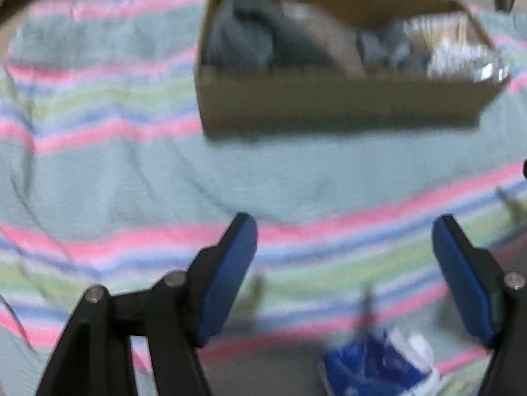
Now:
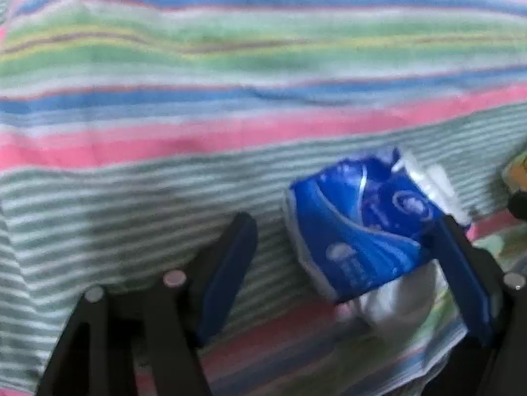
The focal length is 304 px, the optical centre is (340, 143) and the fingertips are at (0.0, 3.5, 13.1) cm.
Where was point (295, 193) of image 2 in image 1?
[324, 362]
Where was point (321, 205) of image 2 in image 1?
[340, 368]
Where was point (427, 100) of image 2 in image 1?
[409, 297]
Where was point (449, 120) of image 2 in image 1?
[426, 304]
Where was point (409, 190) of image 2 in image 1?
[393, 357]
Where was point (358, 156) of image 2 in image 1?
[361, 337]
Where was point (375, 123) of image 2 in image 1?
[372, 318]
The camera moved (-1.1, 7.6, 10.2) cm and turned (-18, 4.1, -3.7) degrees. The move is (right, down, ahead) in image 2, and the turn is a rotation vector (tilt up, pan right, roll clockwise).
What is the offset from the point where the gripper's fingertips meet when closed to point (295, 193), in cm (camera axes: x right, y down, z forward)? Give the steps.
Same point in image 1: (324, 362)
Lens distortion: too large to triangulate
Estimated depth ≈ 11.6 cm
Right of the camera = (x − centre x) × depth / focal length = (295 − 340) × 11.6 / 304 = -1.7 cm
Down from the camera = (y − centre y) × depth / focal length = (193 − 143) × 11.6 / 304 = 1.9 cm
Offset = (right, down, depth) − fingertips = (-1.7, 1.9, 11.6) − (0.0, 3.5, 13.1) = (-1.7, -1.6, -1.5) cm
Between the fingers? no
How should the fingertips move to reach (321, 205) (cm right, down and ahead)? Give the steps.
Same point in image 1: (340, 368)
Lens distortion: too large to triangulate
Estimated depth ≈ 11.3 cm
Right of the camera = (x − centre x) × depth / focal length = (321 − 340) × 11.3 / 304 = -0.7 cm
Down from the camera = (y − centre y) × depth / focal length = (205 − 143) × 11.3 / 304 = 2.3 cm
Offset = (right, down, depth) − fingertips = (-0.7, 2.3, 11.3) − (0.0, 3.5, 13.1) = (-0.7, -1.2, -1.8) cm
Between the fingers? maybe
